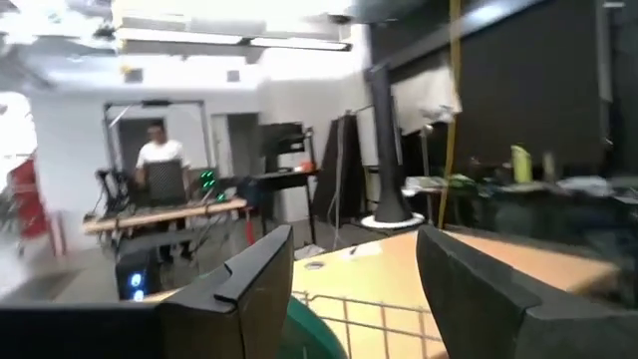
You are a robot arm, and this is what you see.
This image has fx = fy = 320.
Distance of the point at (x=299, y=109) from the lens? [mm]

4924

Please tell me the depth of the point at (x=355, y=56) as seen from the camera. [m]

4.956

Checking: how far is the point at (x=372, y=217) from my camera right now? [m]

2.256

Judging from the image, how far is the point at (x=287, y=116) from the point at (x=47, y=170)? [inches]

141.0

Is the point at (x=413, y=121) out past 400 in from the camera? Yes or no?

no

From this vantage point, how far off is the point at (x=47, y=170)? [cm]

463.9

